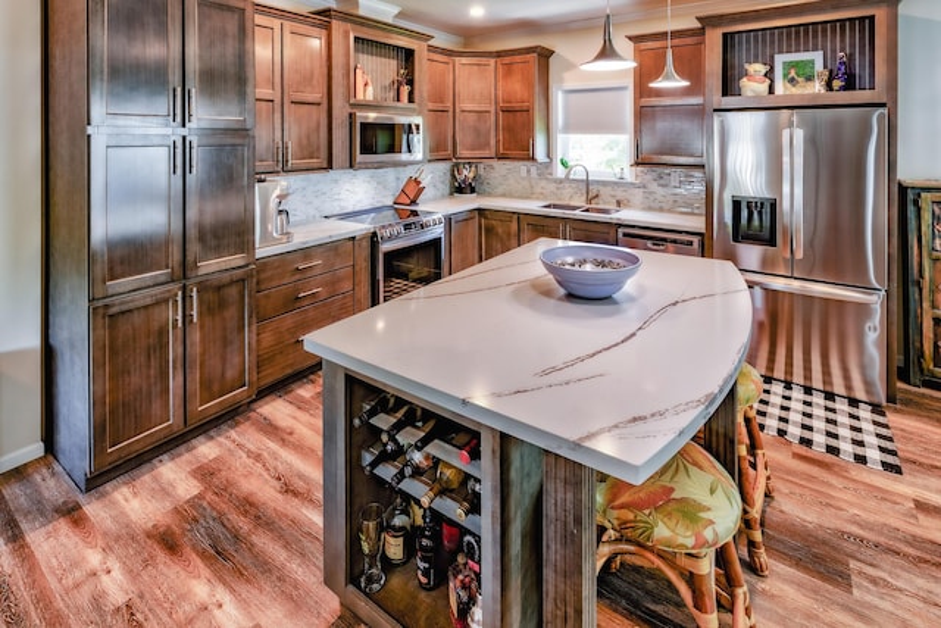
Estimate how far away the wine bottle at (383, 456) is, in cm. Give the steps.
Edges: (362, 467), (403, 447)
Physical span ≈ 13.9 cm
Span in the image = √((403 − 362)² + (467 − 447)²) = 46 px
Focal length ≈ 550 px
Distance from the camera = focal length × physical span / span in the image = 550 × 13.9 / 46 = 166.2 cm
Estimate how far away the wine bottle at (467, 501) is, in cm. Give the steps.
Edges: (469, 479), (467, 517)
Physical span ≈ 10.3 cm
Span in the image = √((469 − 467)² + (517 − 479)²) = 38 px
Distance from the camera = focal length × physical span / span in the image = 550 × 10.3 / 38 = 149.1 cm
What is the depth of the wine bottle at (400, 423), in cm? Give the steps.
Edges: (381, 435), (421, 408)
Physical span ≈ 14.2 cm
Span in the image = √((421 − 381)² + (435 − 408)²) = 48 px
Distance from the camera = focal length × physical span / span in the image = 550 × 14.2 / 48 = 162.7 cm
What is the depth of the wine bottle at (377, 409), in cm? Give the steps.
Edges: (353, 418), (395, 397)
Physical span ≈ 14.3 cm
Span in the image = √((395 − 353)² + (418 − 397)²) = 47 px
Distance from the camera = focal length × physical span / span in the image = 550 × 14.3 / 47 = 167.3 cm
